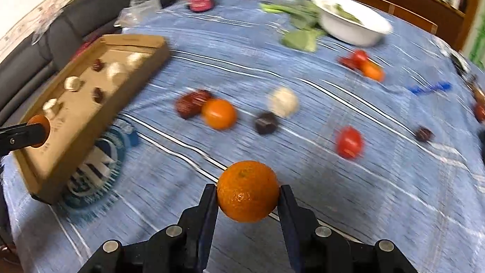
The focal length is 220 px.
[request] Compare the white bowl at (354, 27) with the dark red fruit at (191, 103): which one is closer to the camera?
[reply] The dark red fruit is closer.
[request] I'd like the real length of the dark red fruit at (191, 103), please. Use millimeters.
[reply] Best guess, 44 millimeters.
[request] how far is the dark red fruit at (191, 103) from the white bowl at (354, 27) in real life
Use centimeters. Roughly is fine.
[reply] The distance is about 27 centimeters.
